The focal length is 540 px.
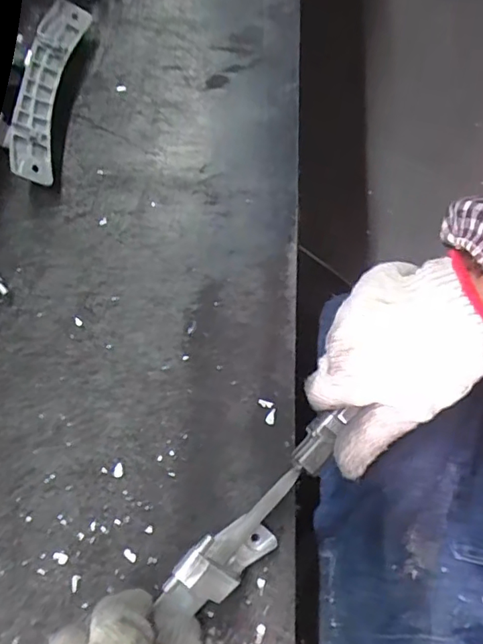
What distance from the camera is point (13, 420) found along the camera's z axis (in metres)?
0.393

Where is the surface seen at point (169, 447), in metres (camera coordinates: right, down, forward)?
(-0.051, 0.090, 0.387)

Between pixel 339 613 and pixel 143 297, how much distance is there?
29.5 centimetres

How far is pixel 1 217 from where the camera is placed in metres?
0.421

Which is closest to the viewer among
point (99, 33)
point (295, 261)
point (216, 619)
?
point (216, 619)

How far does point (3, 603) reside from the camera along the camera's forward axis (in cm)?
36.6

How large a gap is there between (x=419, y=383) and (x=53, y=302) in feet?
0.880

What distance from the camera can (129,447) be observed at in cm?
38.6

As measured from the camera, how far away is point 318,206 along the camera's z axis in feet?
3.632

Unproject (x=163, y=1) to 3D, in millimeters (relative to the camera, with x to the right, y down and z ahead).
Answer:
(-67, -274, 460)

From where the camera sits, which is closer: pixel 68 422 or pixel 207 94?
pixel 68 422

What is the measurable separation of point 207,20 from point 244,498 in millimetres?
389

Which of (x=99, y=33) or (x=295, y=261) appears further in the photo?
(x=99, y=33)

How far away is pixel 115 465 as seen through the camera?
384mm

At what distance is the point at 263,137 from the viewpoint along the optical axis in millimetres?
434

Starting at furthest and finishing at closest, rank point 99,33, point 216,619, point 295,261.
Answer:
1. point 99,33
2. point 295,261
3. point 216,619

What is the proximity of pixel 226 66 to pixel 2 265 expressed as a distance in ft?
0.788

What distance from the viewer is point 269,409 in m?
0.392

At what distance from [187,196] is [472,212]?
0.705 ft

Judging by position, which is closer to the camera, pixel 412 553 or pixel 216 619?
pixel 216 619

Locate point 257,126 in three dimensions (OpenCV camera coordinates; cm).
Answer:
(1.3, -16.0, 43.8)

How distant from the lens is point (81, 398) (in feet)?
1.295

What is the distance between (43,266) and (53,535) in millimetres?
195
